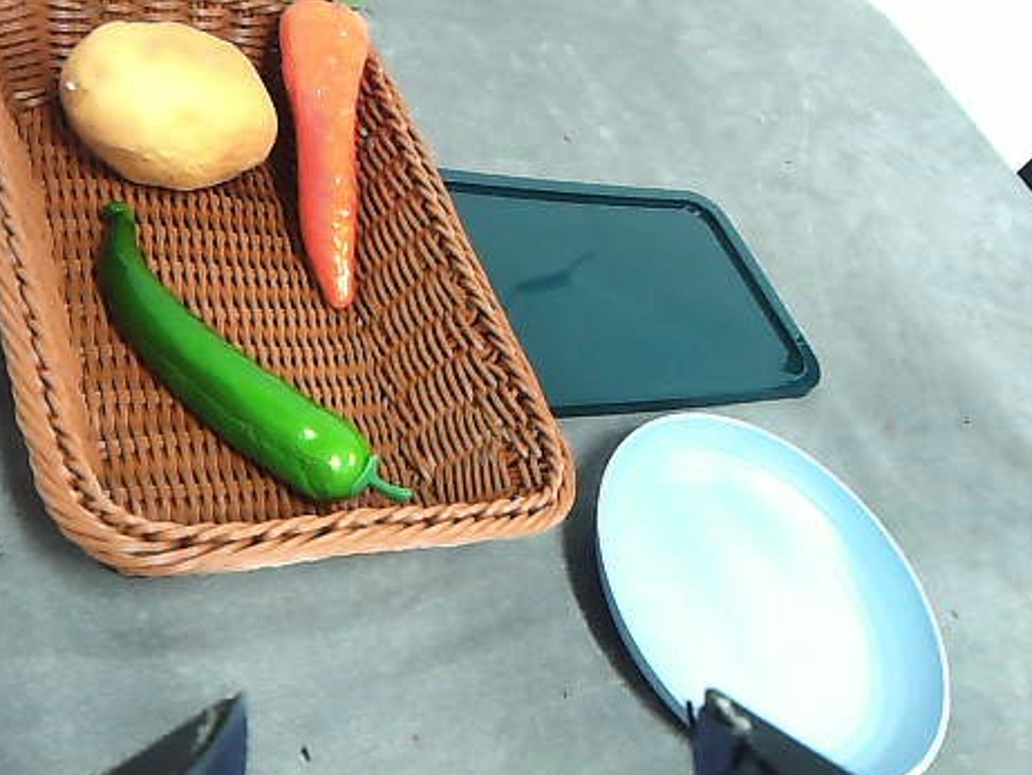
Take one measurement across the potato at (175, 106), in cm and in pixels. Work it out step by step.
Physical size ~ 8.3 cm
Edges: (60, 103), (273, 110)
Apparent size = sqrt((273 - 60)**2 + (110 - 103)**2) = 213 px
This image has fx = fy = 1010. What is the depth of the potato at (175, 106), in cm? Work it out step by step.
Distance = focal length * physical size / apparent size = 1010 * 8.3 / 213 = 39.4 cm
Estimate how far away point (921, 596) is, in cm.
50.8
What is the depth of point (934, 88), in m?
1.00
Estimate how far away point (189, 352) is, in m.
0.37
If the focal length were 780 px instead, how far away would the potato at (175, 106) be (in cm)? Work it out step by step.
Distance = focal length * physical size / apparent size = 780 * 8.3 / 213 = 30.4 cm
